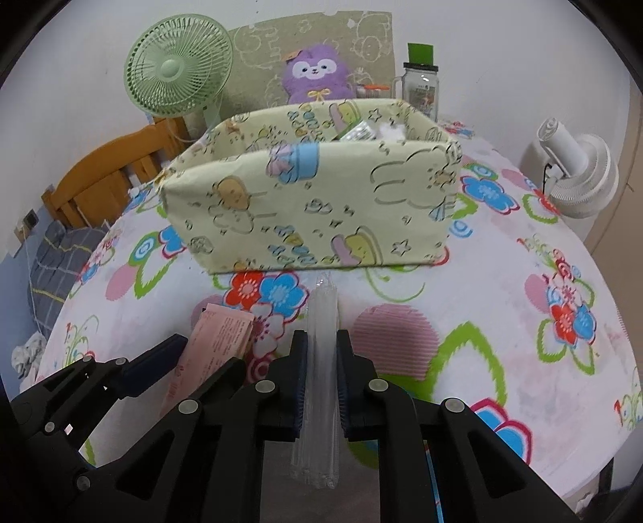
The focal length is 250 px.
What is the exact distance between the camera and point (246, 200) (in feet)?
0.446

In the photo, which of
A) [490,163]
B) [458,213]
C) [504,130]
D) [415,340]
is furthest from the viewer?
[504,130]

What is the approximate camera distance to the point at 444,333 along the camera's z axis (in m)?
0.146

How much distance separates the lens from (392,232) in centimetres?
15.3

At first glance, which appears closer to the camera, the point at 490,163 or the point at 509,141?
the point at 490,163

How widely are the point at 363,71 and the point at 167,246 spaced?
559 millimetres

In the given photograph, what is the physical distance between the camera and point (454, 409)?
0.206ft

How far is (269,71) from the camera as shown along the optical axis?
436mm

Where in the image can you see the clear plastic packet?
[320, 362]

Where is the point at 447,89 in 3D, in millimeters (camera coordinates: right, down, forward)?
(324, -472, 432)

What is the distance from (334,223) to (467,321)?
0.372 ft

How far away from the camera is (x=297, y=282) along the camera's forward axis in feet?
0.621

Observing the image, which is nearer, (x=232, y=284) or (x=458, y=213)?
(x=232, y=284)

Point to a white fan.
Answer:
(579, 177)

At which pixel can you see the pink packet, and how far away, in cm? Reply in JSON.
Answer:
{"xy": [213, 354], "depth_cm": 13.1}

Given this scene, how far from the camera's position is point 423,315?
157mm

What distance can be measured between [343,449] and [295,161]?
0.511 feet

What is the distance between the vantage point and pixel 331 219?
0.148 metres

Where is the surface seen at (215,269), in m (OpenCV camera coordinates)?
(-0.087, -0.005, 0.194)

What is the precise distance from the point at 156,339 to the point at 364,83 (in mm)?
637
